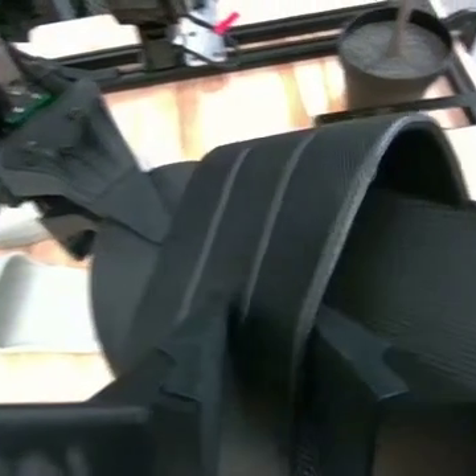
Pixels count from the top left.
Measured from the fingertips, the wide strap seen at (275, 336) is 16 mm away.
